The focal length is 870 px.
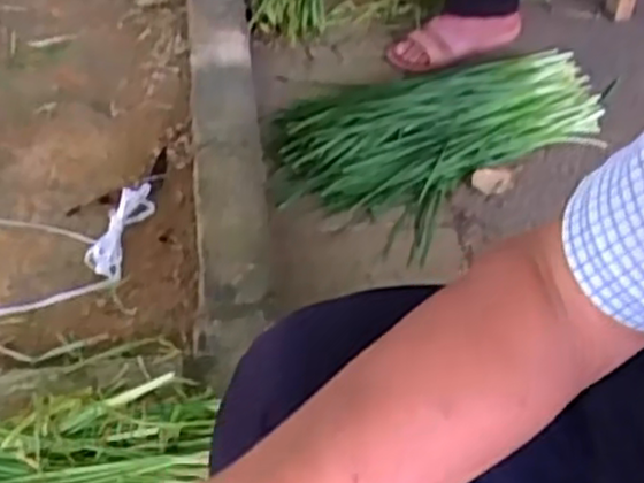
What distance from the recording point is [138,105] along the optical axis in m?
1.16

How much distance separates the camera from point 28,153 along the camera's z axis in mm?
1076

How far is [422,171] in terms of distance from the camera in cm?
116.5

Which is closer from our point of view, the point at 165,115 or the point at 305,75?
the point at 165,115

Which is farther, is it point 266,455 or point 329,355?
point 329,355

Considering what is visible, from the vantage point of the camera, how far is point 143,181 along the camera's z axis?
1.05 meters

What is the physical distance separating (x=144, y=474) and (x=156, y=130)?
0.53 meters

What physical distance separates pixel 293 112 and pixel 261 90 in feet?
0.28

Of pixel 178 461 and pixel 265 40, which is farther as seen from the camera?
pixel 265 40

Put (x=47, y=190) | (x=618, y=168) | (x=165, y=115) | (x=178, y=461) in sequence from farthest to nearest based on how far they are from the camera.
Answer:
(x=165, y=115) > (x=47, y=190) > (x=178, y=461) > (x=618, y=168)

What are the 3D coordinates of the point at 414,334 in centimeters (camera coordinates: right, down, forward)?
(3.9, 3.9, 36.4)

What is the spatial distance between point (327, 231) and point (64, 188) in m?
0.33

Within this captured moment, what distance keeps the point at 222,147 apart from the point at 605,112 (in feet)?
1.78

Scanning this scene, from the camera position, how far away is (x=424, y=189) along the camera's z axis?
1.16 metres

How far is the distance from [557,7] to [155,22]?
664mm

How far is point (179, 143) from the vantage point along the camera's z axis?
1.11 m

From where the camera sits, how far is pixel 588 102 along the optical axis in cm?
121.9

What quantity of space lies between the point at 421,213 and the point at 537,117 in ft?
0.75

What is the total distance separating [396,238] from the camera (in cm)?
112.1

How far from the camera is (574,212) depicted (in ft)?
1.22

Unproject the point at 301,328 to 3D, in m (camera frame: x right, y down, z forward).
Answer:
(-0.011, 0.045, 0.452)

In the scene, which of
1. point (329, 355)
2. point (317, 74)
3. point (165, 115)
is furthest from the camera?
point (317, 74)

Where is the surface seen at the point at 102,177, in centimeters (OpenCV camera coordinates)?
(-26.8, -7.8, 105.8)
